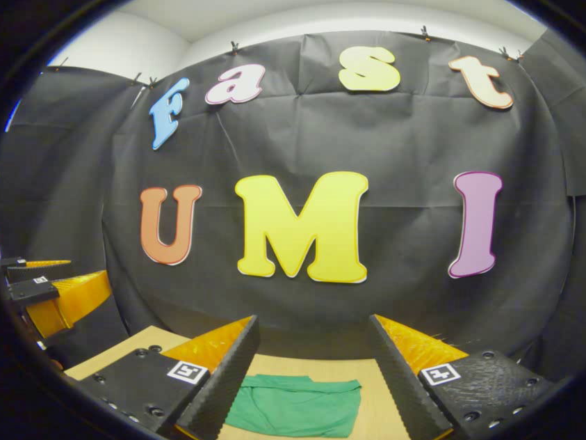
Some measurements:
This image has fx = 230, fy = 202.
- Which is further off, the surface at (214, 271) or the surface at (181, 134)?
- the surface at (181, 134)
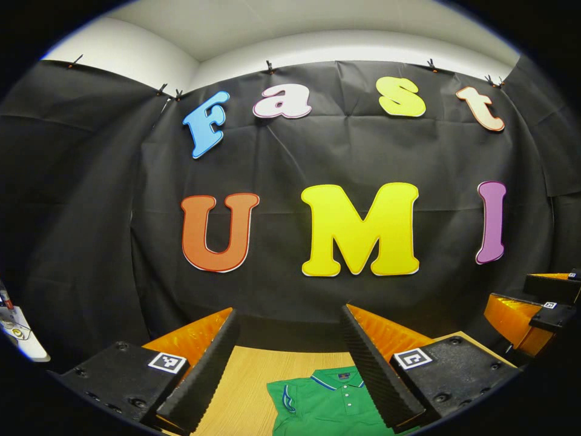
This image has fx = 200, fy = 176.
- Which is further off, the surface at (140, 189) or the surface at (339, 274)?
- the surface at (140, 189)
